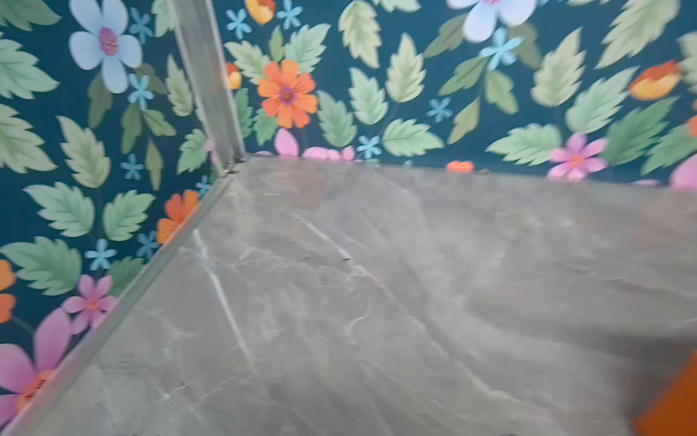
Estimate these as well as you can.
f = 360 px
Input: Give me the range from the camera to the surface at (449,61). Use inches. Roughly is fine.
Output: 18 inches
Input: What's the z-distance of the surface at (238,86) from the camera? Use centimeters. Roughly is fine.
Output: 54 centimeters
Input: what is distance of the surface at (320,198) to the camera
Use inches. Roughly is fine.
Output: 18 inches
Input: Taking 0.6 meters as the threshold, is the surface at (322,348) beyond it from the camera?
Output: no
